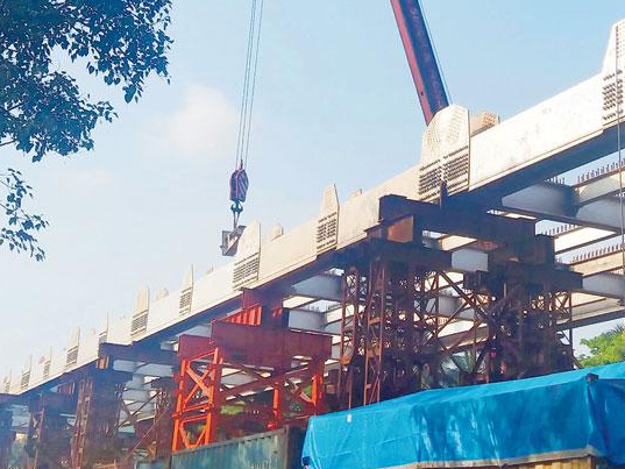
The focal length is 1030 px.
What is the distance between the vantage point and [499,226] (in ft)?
63.8

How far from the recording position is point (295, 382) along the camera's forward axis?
30943 mm

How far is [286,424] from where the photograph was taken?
22.9 m

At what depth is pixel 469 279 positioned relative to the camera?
70.1 ft

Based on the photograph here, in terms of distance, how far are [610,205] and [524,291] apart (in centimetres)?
267

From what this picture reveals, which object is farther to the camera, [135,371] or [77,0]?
[135,371]

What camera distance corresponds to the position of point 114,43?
12460 mm

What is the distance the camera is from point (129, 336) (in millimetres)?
34105

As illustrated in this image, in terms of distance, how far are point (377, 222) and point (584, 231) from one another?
5302mm

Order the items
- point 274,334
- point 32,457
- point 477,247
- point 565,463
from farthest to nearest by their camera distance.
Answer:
point 32,457 → point 274,334 → point 477,247 → point 565,463

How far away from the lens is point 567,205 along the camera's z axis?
1854 centimetres

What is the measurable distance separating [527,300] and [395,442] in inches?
356

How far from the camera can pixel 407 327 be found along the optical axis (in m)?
19.8

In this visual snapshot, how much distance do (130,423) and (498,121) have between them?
81.3ft

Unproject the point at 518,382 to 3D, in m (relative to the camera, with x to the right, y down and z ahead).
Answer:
(2.28, 1.63, 11.46)

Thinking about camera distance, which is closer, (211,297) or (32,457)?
(211,297)

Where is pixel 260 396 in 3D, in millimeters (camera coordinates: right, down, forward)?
(-1896, 5854, 37635)

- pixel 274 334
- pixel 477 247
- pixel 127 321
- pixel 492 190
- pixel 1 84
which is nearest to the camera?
pixel 1 84

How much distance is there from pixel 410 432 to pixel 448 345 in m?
19.5

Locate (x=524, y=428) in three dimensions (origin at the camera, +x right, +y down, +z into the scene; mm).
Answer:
(2059, 1883, 10069)

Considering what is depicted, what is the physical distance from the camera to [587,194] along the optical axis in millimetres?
18237

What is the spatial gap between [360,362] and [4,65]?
393 inches

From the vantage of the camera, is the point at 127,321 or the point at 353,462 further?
the point at 127,321
